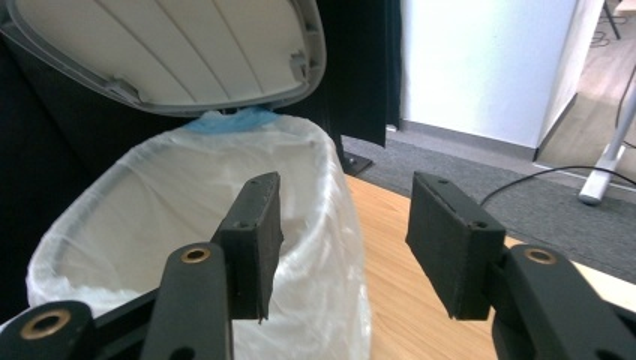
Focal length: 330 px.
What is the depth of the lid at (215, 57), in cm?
22.3
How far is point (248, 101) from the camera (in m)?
0.299
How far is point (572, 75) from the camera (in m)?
1.685
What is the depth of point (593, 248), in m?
1.158
